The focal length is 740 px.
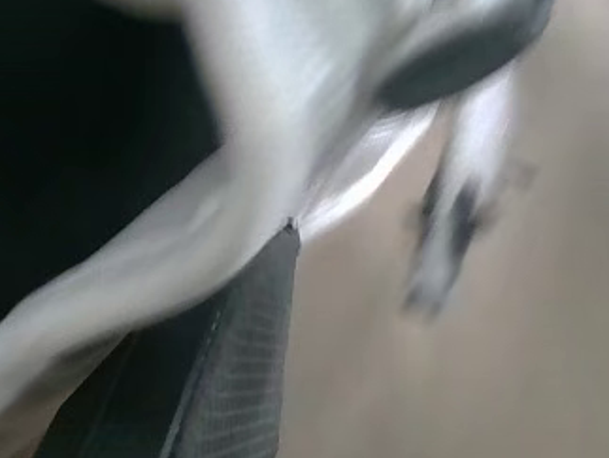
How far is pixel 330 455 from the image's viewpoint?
0.114 meters

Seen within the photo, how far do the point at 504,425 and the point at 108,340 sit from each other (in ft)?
0.276

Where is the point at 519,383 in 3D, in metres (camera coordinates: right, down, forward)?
(0.041, 0.030, 0.140)

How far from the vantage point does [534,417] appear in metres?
0.137

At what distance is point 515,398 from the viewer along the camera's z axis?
13.7 centimetres

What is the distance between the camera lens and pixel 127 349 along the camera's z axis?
6.9cm

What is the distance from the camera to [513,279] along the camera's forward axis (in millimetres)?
158

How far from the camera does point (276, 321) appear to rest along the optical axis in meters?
0.088

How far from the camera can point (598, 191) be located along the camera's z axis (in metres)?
0.203

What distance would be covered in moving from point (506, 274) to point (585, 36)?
6.20 inches

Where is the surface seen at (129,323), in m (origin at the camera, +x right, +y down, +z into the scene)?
(-0.016, 0.008, 0.072)

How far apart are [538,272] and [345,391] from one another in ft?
0.209

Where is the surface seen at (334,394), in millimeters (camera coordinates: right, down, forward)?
(5, 26, 121)

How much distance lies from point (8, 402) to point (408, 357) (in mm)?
73

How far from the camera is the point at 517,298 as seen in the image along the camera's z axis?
154 mm

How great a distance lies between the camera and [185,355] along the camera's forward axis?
6.7 centimetres
